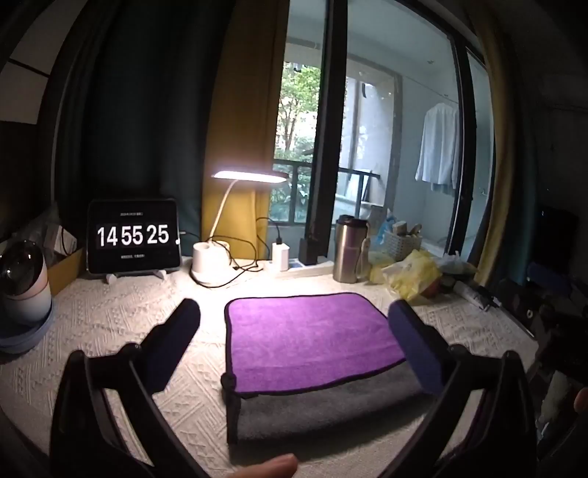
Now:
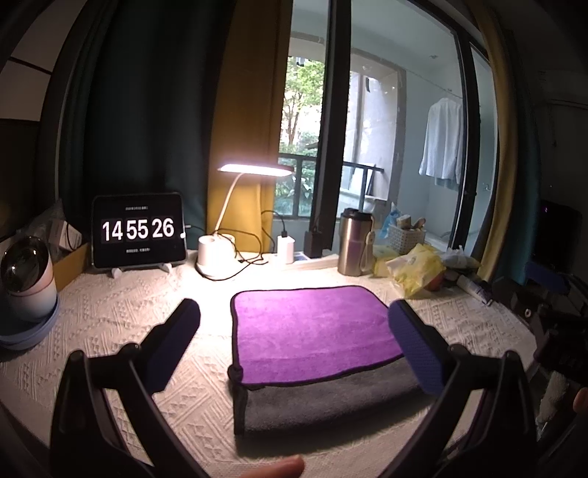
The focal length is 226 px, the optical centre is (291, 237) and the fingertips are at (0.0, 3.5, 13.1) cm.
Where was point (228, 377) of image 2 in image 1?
[221, 385]
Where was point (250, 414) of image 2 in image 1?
[243, 423]
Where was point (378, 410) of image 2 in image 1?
[373, 418]
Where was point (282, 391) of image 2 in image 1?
[275, 400]
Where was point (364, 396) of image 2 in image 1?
[359, 404]
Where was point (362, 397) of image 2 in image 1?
[357, 405]
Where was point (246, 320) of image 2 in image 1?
[240, 328]
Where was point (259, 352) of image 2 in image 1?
[253, 360]
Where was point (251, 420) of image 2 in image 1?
[244, 428]
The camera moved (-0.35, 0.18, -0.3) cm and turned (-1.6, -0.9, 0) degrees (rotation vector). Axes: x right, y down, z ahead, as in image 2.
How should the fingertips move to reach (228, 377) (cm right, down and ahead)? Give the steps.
In image 1: (221, 385)
Lens distortion: too large to triangulate
Depth by eye ≈ 22.5 cm
Right of the camera ≈ -7.6 cm
Down from the camera ≈ 16.6 cm
From the fingertips = (right, down, depth) − fingertips = (-7.6, 16.6, 22.5) − (0.0, 3.5, 13.1) = (-7.6, 13.1, 9.4) cm
Between the fingers? no
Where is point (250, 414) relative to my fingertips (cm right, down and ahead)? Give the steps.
In image 1: (243, 423)
Lens distortion: too large to triangulate
Depth by eye ≈ 17.3 cm
Right of the camera ≈ -4.2 cm
Down from the camera ≈ 17.9 cm
From the fingertips = (right, down, depth) − fingertips = (-4.2, 17.9, 17.3) − (0.0, 3.5, 13.1) = (-4.2, 14.4, 4.2) cm
Between the fingers? no
